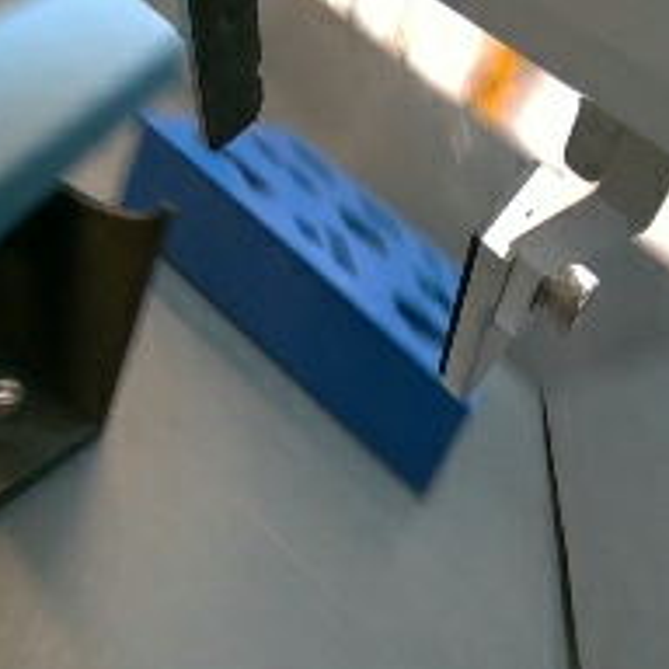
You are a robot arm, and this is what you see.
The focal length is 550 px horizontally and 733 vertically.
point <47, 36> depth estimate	19 cm
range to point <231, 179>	33 cm
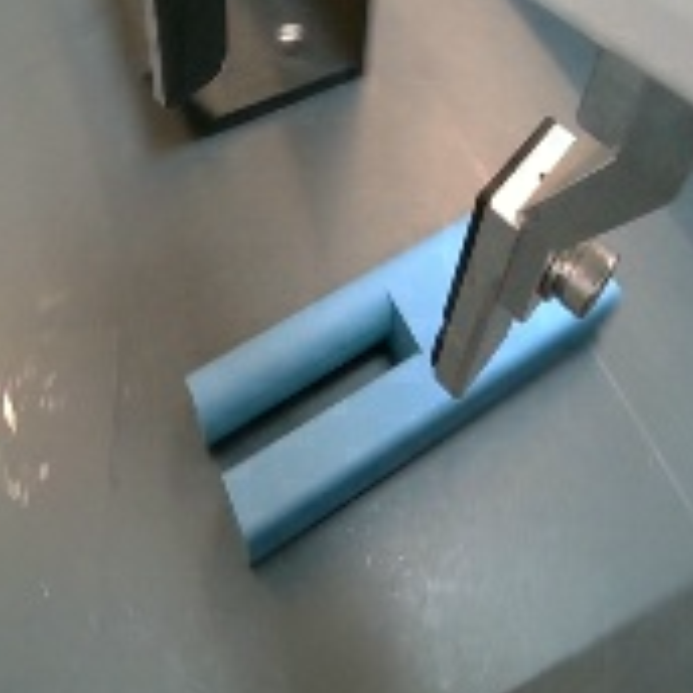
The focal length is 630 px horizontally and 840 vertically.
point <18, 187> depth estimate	26 cm
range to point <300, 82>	29 cm
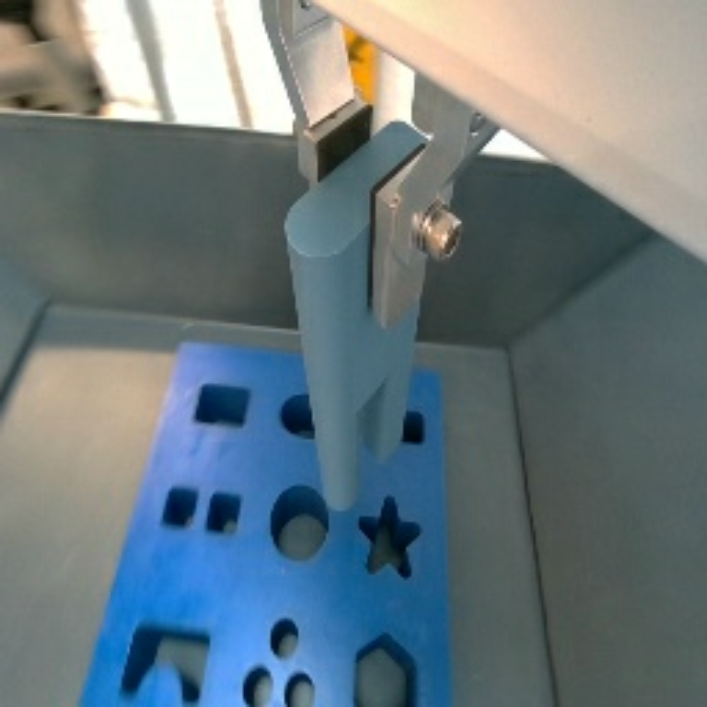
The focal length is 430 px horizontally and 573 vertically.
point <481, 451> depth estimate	40 cm
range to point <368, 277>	14 cm
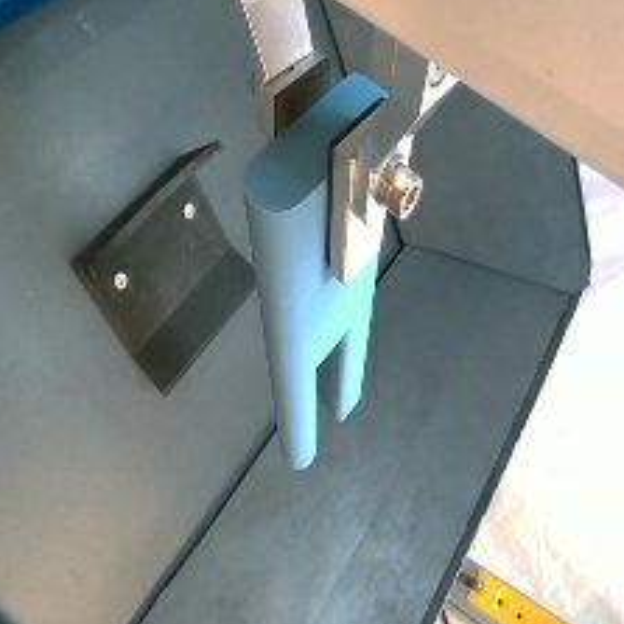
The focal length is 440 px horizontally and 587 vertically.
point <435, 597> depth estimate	43 cm
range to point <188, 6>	39 cm
